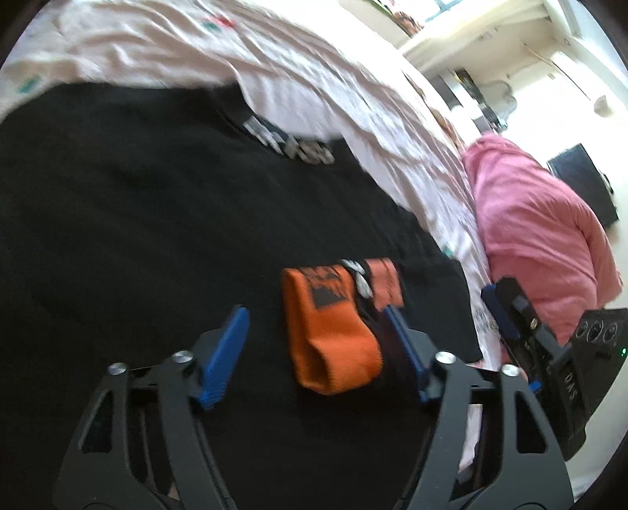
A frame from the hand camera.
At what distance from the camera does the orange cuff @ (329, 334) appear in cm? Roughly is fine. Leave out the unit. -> 15
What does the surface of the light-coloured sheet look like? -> It is pale pinkish white and covered in wrinkles, with a few small coloured marks in green and red.
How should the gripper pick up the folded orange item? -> Close the fingertips gently on the thick folded part and lift it straight up, without pinching the dark fabric underneath.
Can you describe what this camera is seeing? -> A black garment is spread out on a pale, wrinkled sheet, with a folded orange knitted item lying on top of it. Two dark gripper fingers with blue tips reach in from the bottom, and another robot gripper comes in from the right. A bunched pink fabric item sits behind, with a white room in the background.
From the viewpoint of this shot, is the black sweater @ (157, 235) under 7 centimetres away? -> No
